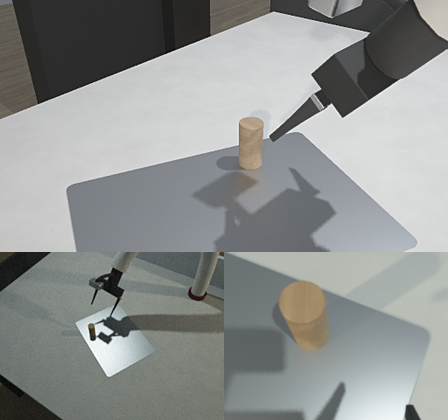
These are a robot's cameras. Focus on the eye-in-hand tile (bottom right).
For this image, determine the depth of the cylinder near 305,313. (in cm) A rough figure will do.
17 cm
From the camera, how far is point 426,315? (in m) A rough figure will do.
0.23 m
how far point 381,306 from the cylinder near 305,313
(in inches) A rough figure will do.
4 in
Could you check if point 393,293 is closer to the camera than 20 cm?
no
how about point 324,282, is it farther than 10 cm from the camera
yes
